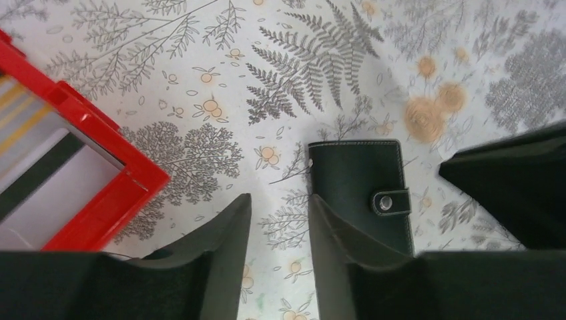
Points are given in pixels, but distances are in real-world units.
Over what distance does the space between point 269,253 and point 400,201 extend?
111 mm

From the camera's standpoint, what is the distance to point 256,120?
0.238 meters

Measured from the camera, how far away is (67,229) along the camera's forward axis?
0.527ft

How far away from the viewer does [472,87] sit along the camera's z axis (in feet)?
0.944

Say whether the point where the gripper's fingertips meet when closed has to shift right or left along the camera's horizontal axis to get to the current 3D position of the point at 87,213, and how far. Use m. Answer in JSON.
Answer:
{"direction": "left", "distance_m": 0.111}

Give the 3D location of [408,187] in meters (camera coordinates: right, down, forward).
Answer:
(0.101, 0.020, 0.235)

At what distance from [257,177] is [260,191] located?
1.1 cm

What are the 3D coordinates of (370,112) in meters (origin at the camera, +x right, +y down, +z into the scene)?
(0.078, -0.046, 0.260)

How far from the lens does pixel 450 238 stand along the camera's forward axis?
0.256 meters

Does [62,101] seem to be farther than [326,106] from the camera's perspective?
No

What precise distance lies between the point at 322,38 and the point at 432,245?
0.690 ft

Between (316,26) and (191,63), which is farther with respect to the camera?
(316,26)

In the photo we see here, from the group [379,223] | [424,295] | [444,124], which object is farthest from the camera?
[444,124]

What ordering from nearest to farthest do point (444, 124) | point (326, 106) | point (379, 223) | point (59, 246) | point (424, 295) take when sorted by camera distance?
point (424, 295) → point (59, 246) → point (379, 223) → point (326, 106) → point (444, 124)

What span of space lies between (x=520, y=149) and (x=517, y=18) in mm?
263

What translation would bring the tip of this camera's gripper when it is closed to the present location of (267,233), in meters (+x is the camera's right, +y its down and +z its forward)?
(-0.011, 0.036, 0.076)

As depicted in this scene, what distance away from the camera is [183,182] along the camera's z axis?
21.9cm

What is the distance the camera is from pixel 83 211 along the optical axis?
16.4cm

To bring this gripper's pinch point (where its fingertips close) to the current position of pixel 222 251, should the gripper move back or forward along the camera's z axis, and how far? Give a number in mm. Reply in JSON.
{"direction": "back", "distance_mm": 73}

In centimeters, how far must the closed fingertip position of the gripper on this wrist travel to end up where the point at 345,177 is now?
9.4

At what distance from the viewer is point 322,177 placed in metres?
0.227

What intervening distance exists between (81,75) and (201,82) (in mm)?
89

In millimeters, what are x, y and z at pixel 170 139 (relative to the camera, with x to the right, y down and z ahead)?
(-88, -19, 222)

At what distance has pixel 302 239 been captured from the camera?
0.753ft

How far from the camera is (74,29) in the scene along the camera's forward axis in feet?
0.723

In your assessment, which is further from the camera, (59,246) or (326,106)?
(326,106)

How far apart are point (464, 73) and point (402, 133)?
0.330 feet
